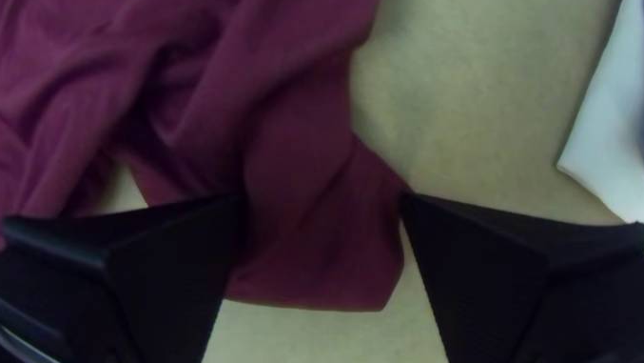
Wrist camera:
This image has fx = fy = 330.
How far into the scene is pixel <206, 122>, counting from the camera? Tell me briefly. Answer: About 9.3 cm.
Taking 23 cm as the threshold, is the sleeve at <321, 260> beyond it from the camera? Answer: No.
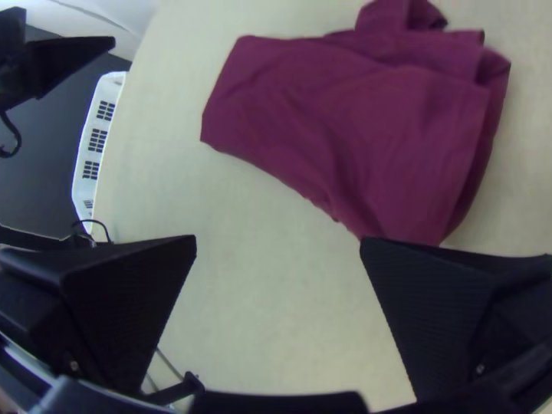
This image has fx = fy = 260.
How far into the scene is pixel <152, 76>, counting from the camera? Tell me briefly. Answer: About 49.8 cm.
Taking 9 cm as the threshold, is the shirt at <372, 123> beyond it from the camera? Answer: Yes.
